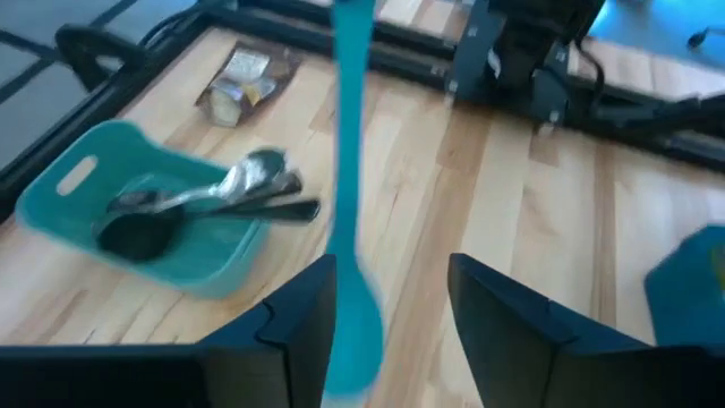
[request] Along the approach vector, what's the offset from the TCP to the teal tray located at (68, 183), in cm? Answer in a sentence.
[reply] The along-axis distance from the fingertips to the teal tray located at (68, 183) works out to 16.8 centimetres.
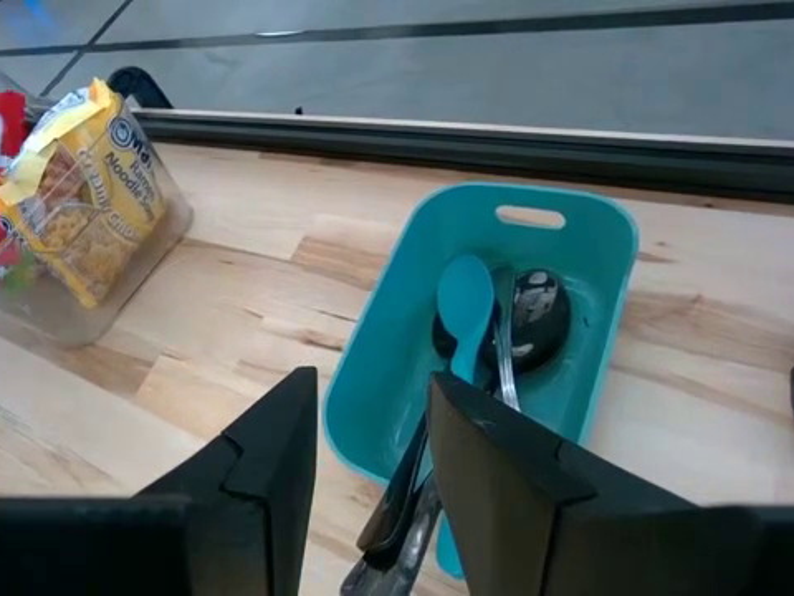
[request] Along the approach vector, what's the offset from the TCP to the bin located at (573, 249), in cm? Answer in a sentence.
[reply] The along-axis distance from the fingertips to the bin located at (573, 249) works out to 16.8 centimetres.
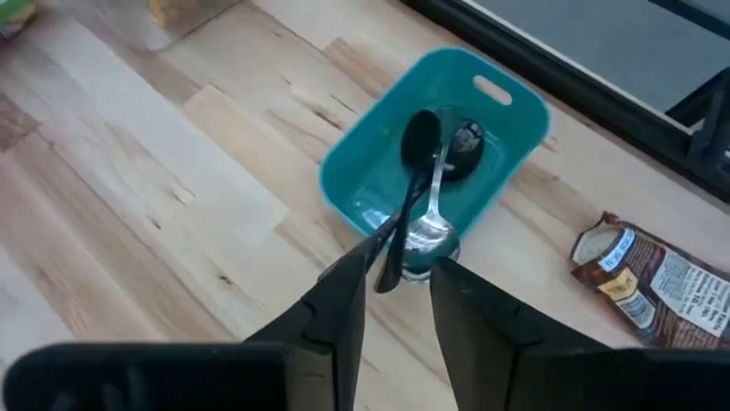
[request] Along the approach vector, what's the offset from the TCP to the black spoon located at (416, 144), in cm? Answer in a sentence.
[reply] The along-axis distance from the fingertips to the black spoon located at (416, 144) works out to 19.4 centimetres.
